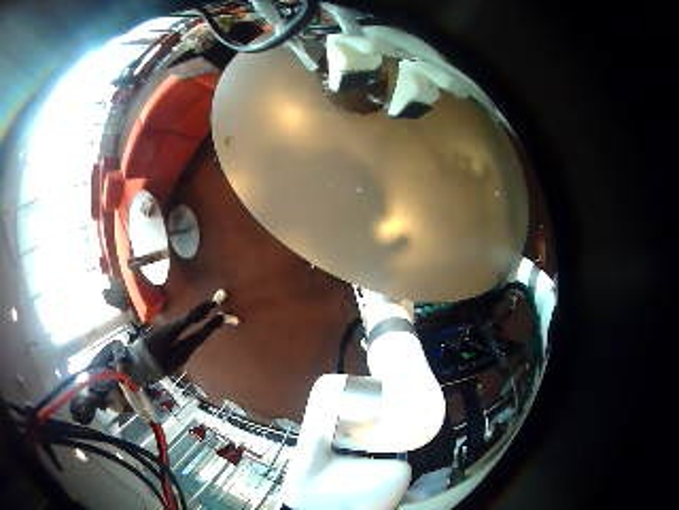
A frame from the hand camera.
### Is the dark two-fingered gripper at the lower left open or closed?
Slightly open

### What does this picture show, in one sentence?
A fisheye view of an indoor space with a large round beige surface, a white robot arm, a reddish-brown floor, an orange-red structure and bright windows on the left.

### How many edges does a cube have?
Twelve

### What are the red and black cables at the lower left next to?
The dark gripper

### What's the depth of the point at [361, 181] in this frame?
22 centimetres

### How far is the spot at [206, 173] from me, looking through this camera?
118 centimetres

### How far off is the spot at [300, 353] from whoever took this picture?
148 centimetres

